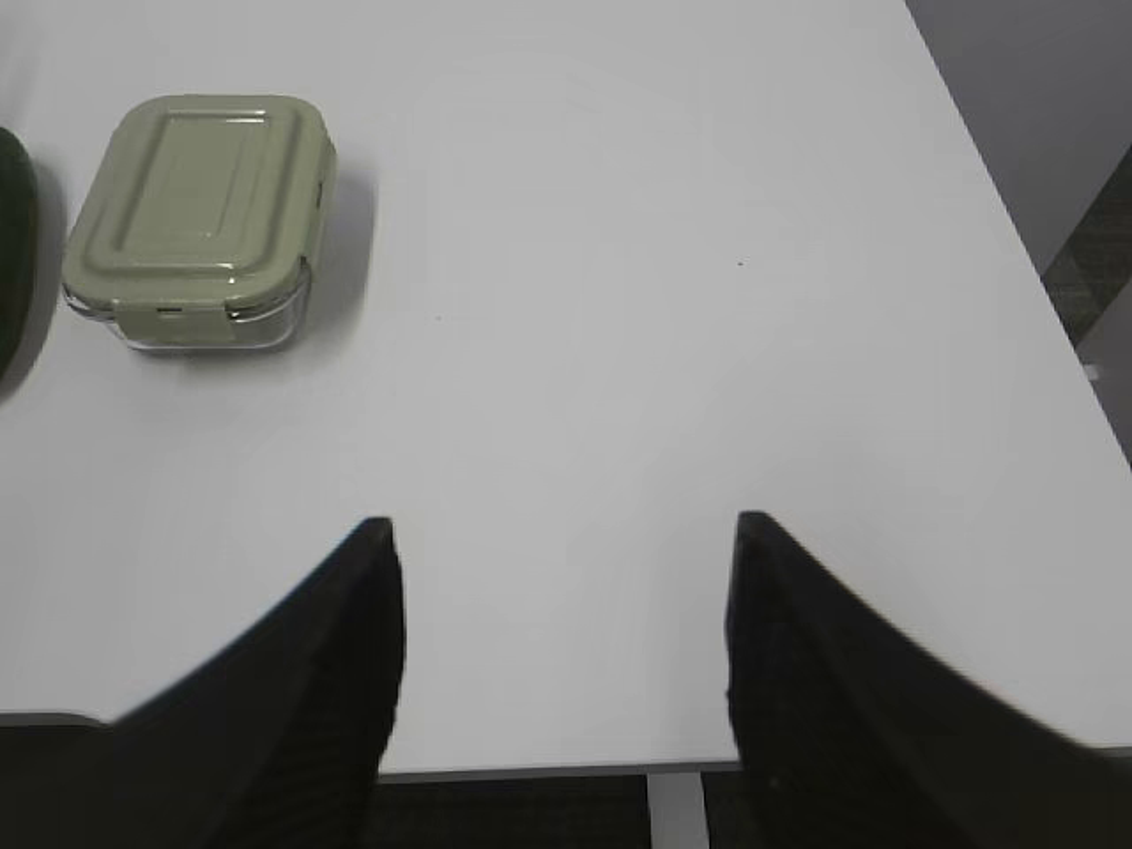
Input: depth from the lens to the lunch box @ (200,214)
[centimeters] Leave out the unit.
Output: 38.5
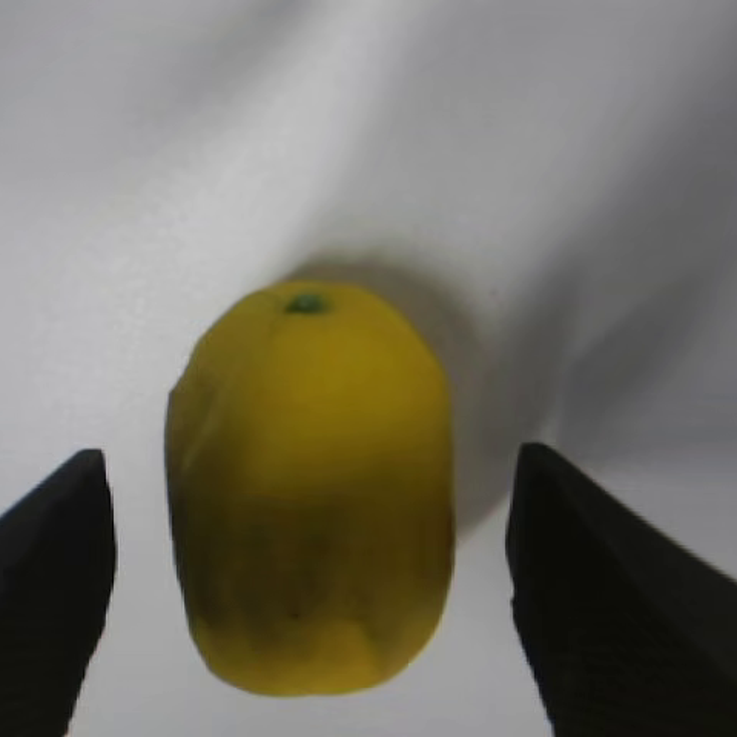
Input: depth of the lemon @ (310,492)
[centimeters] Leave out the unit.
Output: 9.9
